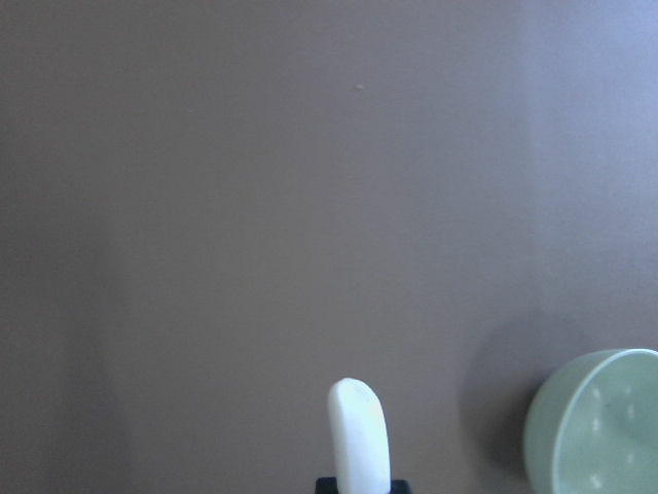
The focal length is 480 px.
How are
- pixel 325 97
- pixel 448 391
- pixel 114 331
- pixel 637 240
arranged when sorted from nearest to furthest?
pixel 114 331
pixel 325 97
pixel 448 391
pixel 637 240

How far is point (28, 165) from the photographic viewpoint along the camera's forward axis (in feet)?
0.796

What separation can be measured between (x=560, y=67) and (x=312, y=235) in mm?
243

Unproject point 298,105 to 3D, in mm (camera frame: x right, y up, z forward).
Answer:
(-19, 89, 294)

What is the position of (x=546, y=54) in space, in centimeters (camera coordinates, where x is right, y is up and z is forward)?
(16.6, 15.0, 36.5)

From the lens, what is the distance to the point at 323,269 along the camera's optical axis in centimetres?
29.6

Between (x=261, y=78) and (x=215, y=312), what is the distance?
141 mm

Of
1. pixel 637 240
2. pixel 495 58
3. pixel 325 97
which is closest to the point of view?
pixel 325 97

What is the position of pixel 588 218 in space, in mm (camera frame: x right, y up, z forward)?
(203, 24, 375)

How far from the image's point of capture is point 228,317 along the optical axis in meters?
0.275

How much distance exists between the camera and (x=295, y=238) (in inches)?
11.44

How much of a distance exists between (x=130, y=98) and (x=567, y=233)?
317 mm

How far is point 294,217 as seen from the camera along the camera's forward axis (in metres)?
0.291

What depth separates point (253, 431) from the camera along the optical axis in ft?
0.913

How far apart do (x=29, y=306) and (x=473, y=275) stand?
0.270 m

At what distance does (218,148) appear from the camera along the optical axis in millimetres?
276

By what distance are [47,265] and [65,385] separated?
0.063 m

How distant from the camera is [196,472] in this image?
26.7 cm

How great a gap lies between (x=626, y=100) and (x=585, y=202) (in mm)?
99

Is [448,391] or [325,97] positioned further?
[448,391]

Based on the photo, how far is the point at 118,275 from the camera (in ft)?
0.840

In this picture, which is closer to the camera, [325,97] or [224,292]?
[224,292]
